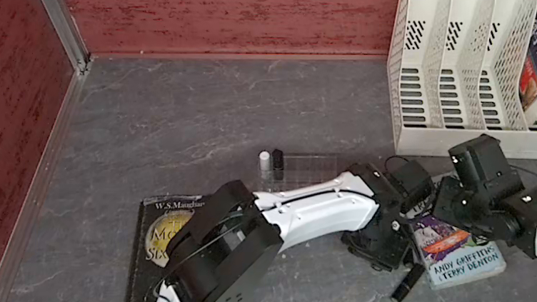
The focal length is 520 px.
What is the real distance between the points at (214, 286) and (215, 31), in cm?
78.5
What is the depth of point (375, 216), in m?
0.670
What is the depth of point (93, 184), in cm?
101.8
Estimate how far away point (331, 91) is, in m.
1.177
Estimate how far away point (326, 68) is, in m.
1.225
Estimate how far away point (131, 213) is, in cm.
97.3
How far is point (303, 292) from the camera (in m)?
0.884
